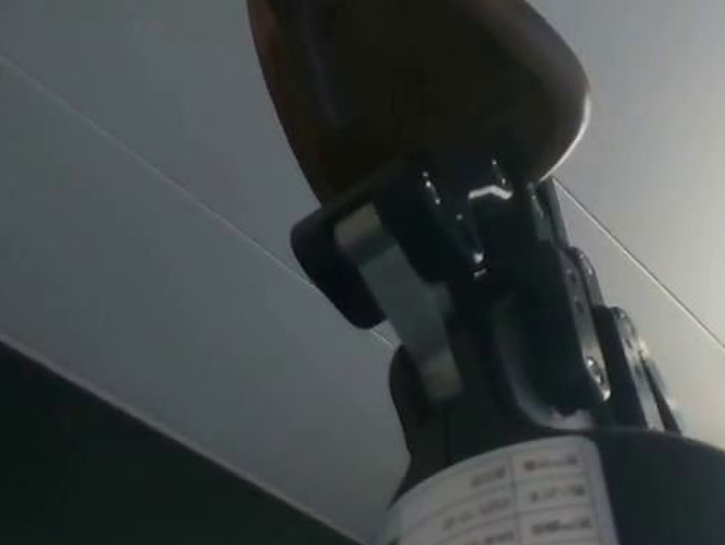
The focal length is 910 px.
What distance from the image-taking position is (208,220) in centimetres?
147.6

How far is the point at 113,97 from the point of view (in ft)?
4.39

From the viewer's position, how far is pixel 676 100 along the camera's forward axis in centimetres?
144.1

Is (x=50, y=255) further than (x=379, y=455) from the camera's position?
No

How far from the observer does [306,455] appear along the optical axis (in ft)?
6.01

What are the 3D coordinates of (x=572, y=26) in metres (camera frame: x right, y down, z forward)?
(0.308, -0.361, 1.354)

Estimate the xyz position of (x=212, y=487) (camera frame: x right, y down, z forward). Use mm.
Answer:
(-292, 419, 1785)

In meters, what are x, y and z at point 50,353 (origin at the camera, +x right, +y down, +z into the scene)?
(-0.542, 0.140, 1.609)

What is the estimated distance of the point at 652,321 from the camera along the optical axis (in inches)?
67.17

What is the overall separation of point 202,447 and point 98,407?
227mm

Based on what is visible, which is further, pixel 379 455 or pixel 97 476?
pixel 379 455

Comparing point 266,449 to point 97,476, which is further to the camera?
point 266,449

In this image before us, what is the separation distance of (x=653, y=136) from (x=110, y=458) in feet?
3.56

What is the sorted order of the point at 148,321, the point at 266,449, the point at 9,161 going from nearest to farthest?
the point at 9,161 < the point at 148,321 < the point at 266,449

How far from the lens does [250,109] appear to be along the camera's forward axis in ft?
4.48

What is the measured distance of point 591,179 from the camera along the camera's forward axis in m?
1.51

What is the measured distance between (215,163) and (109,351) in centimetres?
43.0

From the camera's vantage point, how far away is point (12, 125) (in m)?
1.35

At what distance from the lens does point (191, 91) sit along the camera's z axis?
1342 mm

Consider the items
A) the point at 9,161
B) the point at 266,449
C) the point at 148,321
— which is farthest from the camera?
the point at 266,449

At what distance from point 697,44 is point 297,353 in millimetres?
840

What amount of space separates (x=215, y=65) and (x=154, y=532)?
841 mm

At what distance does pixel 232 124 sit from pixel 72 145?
236mm
